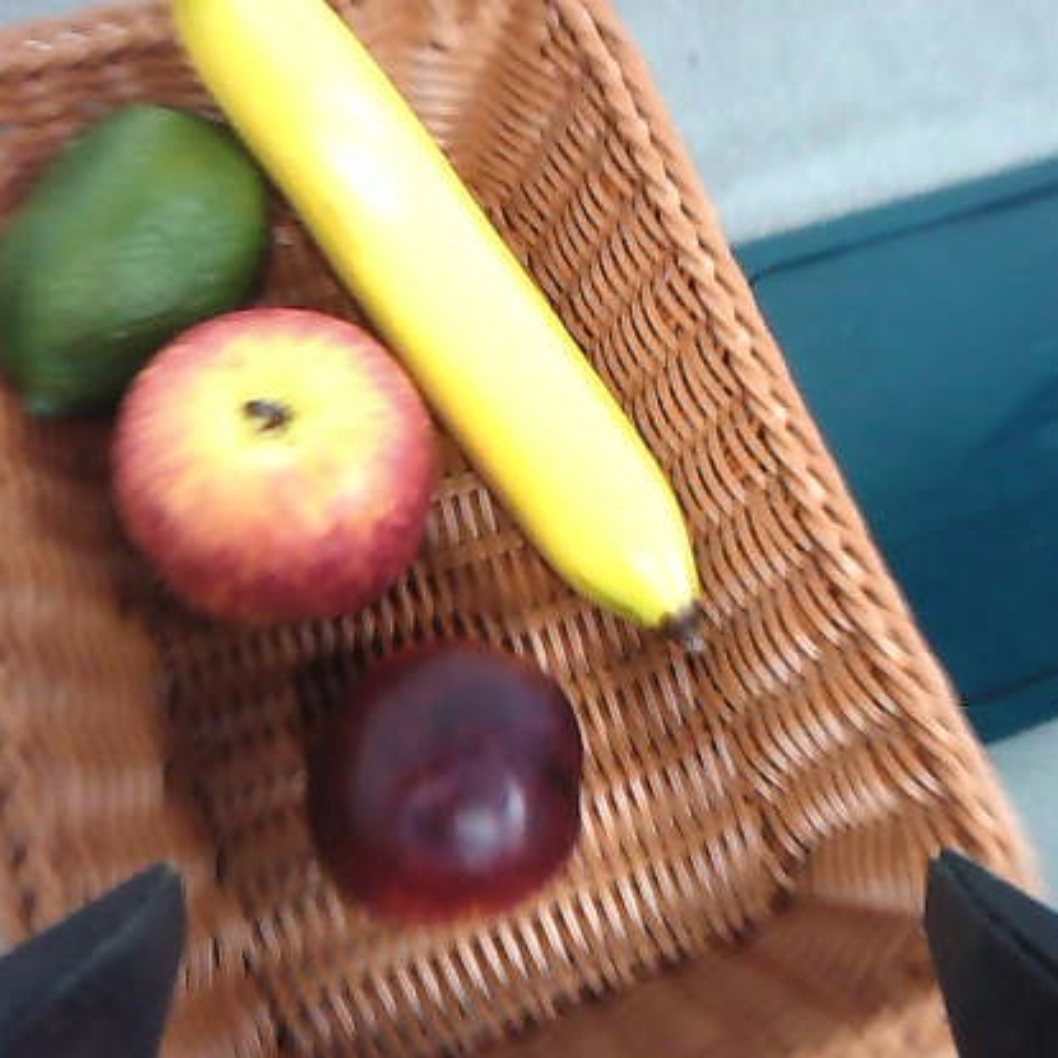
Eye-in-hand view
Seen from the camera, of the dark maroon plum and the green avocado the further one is the green avocado.
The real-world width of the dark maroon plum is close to 5.8 cm.
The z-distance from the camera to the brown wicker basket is 29.0 cm.
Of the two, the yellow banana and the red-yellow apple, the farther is the yellow banana.
